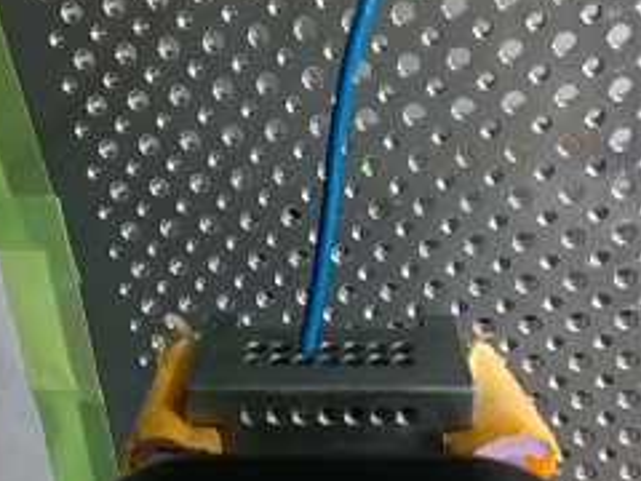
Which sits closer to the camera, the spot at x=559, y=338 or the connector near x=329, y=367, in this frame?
Of the two, the spot at x=559, y=338 and the connector near x=329, y=367, the one nearest the camera is the connector near x=329, y=367.
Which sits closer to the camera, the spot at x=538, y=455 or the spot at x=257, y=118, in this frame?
Of the two, the spot at x=538, y=455 and the spot at x=257, y=118, the one nearest the camera is the spot at x=538, y=455.
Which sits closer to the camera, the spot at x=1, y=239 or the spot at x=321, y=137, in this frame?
Of the two, the spot at x=1, y=239 and the spot at x=321, y=137, the one nearest the camera is the spot at x=321, y=137.
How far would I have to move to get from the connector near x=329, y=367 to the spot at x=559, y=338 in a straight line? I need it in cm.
The distance separating the connector near x=329, y=367 and the spot at x=559, y=338 is roughly 26.5 centimeters.
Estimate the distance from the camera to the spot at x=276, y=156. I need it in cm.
The scene depth at the spot at x=276, y=156 is 35.3 centimeters.
